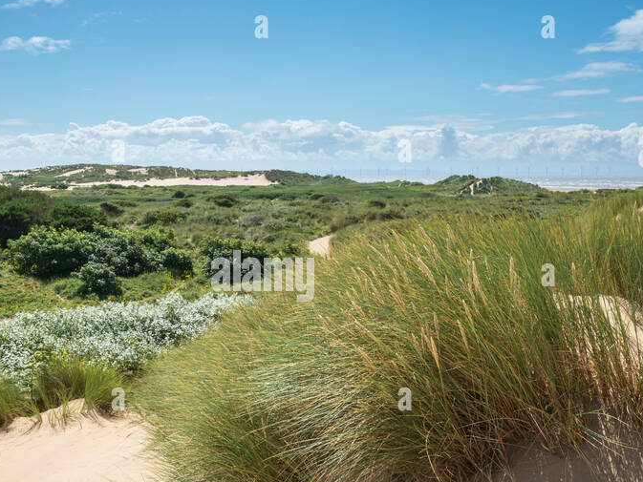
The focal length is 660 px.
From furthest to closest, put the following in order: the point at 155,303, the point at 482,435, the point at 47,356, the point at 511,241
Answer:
the point at 155,303 → the point at 47,356 → the point at 511,241 → the point at 482,435

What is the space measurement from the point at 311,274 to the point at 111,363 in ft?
14.1

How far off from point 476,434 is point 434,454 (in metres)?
0.24

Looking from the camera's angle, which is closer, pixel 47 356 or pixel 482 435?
pixel 482 435

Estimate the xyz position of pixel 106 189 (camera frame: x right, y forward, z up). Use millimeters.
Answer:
(-20230, 60959, 4807)

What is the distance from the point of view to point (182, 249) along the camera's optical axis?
2537cm

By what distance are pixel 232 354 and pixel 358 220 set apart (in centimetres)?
2327

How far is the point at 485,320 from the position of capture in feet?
11.3

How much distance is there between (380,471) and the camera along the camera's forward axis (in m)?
3.45

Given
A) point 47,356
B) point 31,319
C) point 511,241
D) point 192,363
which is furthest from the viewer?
point 31,319

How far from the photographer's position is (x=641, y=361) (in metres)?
3.43

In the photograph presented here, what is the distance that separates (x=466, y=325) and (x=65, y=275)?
69.9 feet

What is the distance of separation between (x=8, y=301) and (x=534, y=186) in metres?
17.1

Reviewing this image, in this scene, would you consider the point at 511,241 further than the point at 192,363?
No

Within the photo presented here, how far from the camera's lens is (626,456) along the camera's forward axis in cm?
318

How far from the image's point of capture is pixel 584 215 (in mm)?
5932

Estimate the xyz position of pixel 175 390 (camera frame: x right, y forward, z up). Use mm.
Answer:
(-1261, 5456, -1291)

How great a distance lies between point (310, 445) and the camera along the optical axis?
3637 millimetres

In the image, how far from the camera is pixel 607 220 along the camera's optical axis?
5.25m

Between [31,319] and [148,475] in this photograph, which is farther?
[31,319]

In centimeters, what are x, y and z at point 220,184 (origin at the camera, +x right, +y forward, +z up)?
(-1126, 7269, 609)

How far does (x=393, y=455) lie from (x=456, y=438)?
0.33 m

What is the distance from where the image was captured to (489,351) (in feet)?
10.7
